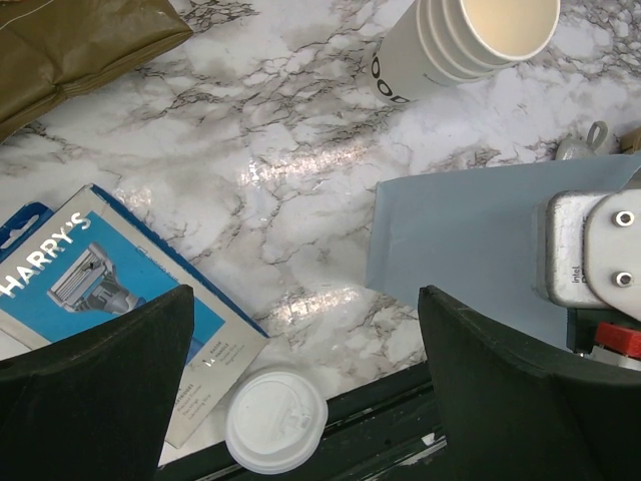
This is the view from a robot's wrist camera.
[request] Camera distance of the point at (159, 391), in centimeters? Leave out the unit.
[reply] 11.6
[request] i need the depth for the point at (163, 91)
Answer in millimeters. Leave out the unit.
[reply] 333
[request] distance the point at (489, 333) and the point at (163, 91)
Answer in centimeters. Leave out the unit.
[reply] 33.3
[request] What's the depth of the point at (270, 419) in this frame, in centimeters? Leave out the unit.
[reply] 35.9
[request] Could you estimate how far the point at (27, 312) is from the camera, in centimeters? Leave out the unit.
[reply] 27.6
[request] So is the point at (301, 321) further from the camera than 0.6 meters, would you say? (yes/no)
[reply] No
